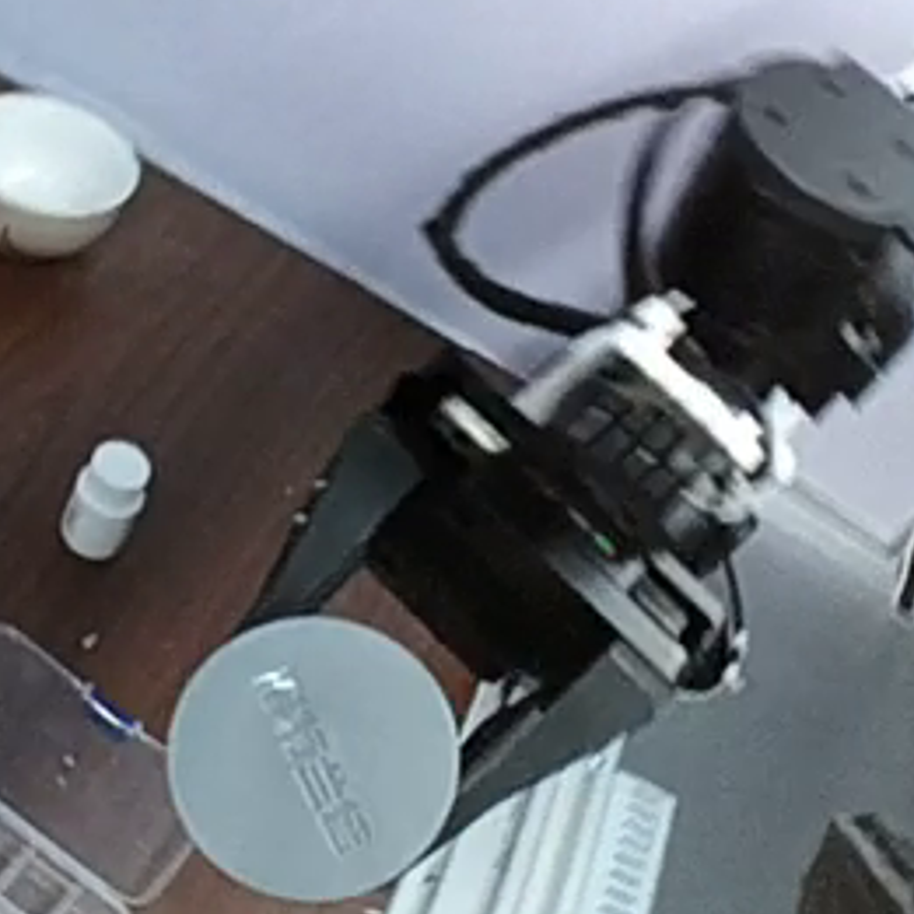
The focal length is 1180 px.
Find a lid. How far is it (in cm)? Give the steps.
Pixel: (313, 733)
Edge pixels: (169, 758), (457, 758)
Size in pixels = 457 - 169 = 288 px
Physical size: about 5.0 cm
Depth = focal length * physical size / size in pixels = 1180 * 5.0 / 288 = 20.5 cm
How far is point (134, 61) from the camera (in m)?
0.896
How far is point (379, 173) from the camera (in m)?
0.860
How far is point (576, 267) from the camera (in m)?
0.828
